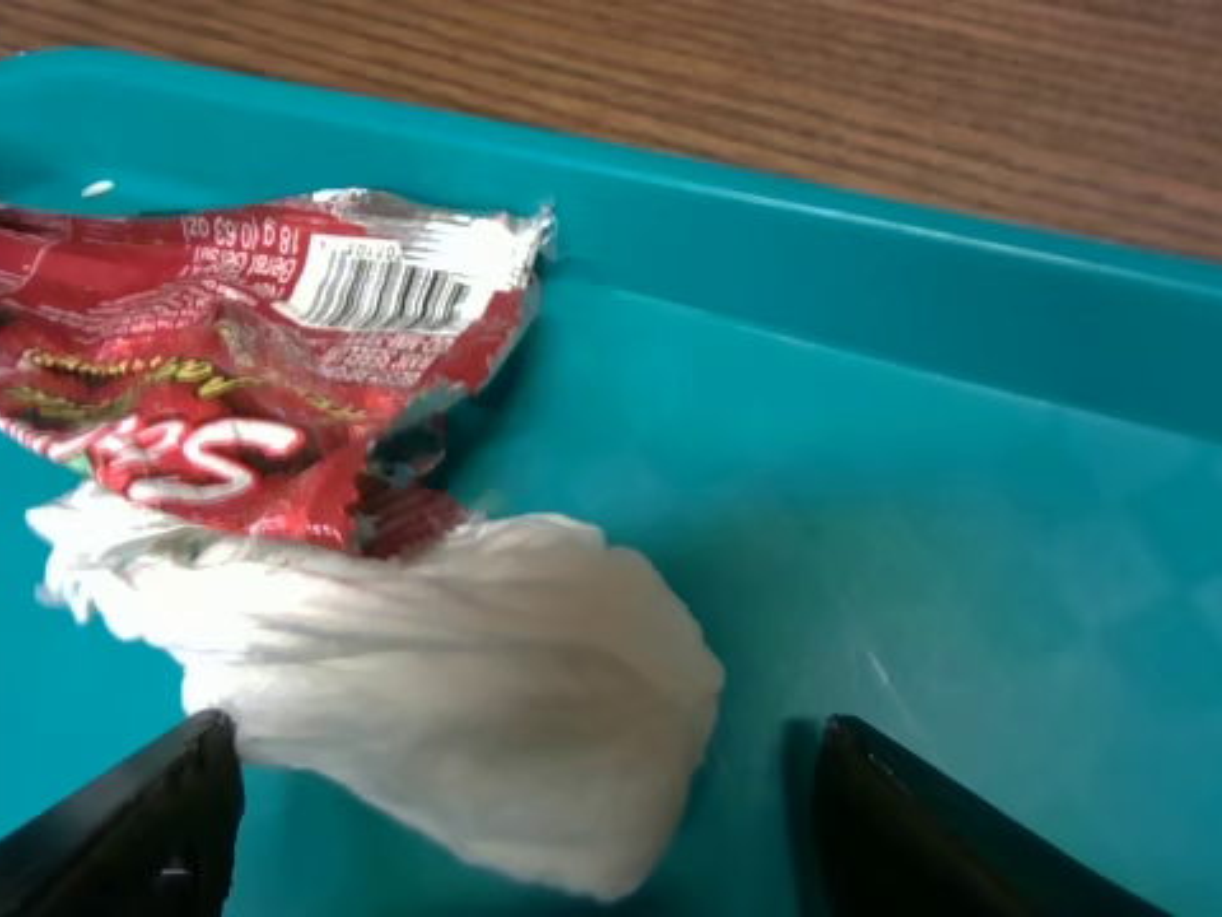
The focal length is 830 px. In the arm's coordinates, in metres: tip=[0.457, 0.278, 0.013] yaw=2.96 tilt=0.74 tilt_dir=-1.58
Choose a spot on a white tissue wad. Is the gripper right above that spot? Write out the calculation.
White tissue wad: at (482, 676)
Where the gripper would land: (520, 758)
Gap right in the picture ≈ -0.004 m
Gap up in the picture ≈ 0.009 m
Picture right, in the arm's axes = (cos(yaw), sin(yaw)) = (cos(2.96), sin(2.96)) = (-0.984, 0.181)
Picture up, in the arm's axes = (-sin(yaw), cos(yaw)) = (-0.181, -0.984)
Move = gap right × picture right + gap up × picture up = -0.004 × (-0.984, 0.181) + 0.009 × (-0.181, -0.984) = (0.002, -0.010) m
Goal = tip + move = (0.457, 0.278) + (0.002, -0.010) = (0.459, 0.268) m
Distance to move = √(0.002² + (-0.010)²) = 0.010 m
Lined up (within 0.02 m)? 0.010 < 0.02, so yes
